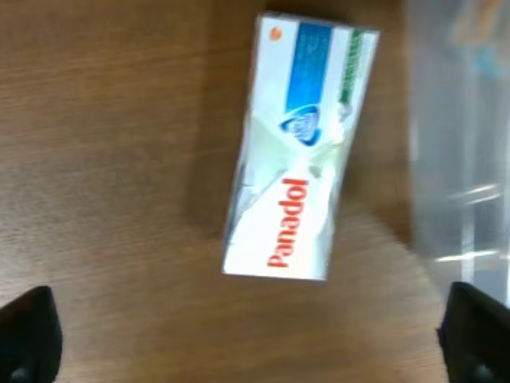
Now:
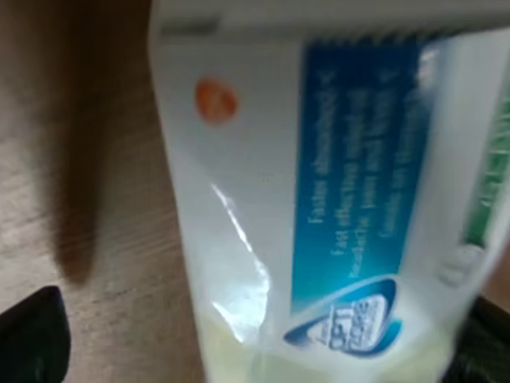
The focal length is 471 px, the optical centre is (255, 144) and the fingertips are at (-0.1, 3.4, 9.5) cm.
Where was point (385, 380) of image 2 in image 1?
[313, 162]
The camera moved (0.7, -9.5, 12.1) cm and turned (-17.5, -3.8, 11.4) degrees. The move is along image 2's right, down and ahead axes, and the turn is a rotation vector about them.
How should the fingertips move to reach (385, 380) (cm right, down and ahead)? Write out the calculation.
In image 1: (313, 162)
Lens distortion: small
Corrected for the turn = (313, 162) rotated by (17.5, 3.8, -11.4) degrees = (336, -1)
Disparity in y = -1 − 380 = -381 px
Pixels from centre = -1 − 144 = -145 px
Depth = (focal length × move down − pixels from centre × move ahead) ÷ disparity = (471 × (-9.5) − (-145) × 12.1) ÷ (-381) = (-4474.5 − (-1754.5)) ÷ (-381) = -2720 ÷ (-381) = 7.1 cm
Right of the camera = (x − centre x) × depth ÷ focal length = (385 − 255) × 7.1 ÷ 471 = 2.0 cm
Down from the camera = (y − centre y) × depth ÷ focal length = (380 − 144) × 7.1 ÷ 471 = 3.6 cm
Offset = (right, down, depth) − fingertips = (2.0, 3.6, 7.1) − (-0.1, 3.4, 9.5) = (2.1, 0.2, -2.4) cm
Would the fingertips close on that exact spot? maybe
